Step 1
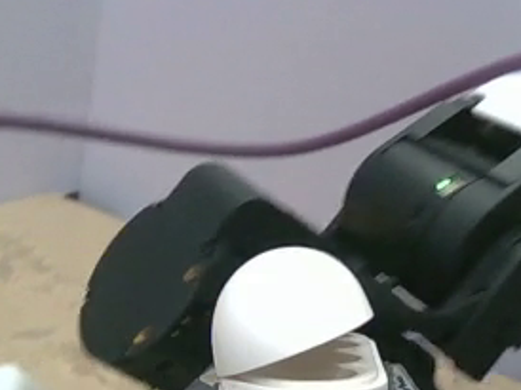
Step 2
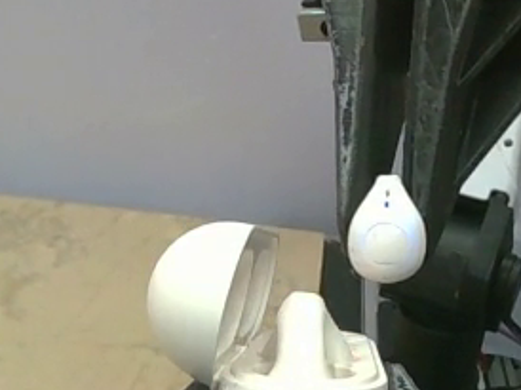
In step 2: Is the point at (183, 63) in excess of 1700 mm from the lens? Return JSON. {"answer": false}
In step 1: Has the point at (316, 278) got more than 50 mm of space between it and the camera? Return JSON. {"answer": true}
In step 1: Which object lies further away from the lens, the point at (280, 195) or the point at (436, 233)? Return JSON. {"answer": "point at (280, 195)"}
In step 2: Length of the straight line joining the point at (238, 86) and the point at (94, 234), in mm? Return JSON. {"answer_mm": 196}
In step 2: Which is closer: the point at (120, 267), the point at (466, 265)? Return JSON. {"answer": "point at (466, 265)"}
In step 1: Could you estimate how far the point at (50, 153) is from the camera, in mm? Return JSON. {"answer_mm": 1007}
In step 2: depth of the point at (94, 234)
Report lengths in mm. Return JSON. {"answer_mm": 704}
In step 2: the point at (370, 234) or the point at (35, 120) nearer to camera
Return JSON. {"answer": "point at (370, 234)"}
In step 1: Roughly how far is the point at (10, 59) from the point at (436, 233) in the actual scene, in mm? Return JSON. {"answer_mm": 768}
